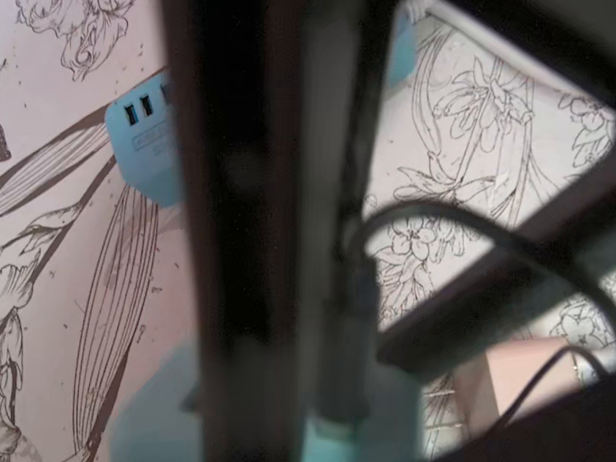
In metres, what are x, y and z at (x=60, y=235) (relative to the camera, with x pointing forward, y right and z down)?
(0.291, -0.143, 0.004)

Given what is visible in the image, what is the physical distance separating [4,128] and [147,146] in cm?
13.3

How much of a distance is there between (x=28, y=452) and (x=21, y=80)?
215 mm

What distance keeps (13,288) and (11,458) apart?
89mm

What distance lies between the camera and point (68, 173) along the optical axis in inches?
11.88

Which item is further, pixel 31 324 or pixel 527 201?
pixel 31 324

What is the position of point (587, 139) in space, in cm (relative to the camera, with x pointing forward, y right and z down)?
(23.1, 13.0, -3.9)

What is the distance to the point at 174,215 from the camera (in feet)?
0.905

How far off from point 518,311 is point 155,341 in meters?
0.223

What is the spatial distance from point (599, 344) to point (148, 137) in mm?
229

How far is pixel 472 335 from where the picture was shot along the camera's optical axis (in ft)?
0.236

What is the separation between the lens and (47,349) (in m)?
0.273

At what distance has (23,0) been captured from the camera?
350mm

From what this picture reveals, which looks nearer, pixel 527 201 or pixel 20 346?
pixel 527 201

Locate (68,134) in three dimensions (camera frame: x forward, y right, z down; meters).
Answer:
(0.310, -0.144, -0.053)

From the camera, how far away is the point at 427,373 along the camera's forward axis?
0.075m

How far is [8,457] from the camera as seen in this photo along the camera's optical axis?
26.1 centimetres

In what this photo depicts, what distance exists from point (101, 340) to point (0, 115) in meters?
0.161

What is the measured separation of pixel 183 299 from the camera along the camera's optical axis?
0.854 ft

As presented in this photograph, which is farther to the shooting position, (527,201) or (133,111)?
(133,111)

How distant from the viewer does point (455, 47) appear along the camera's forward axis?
261 millimetres
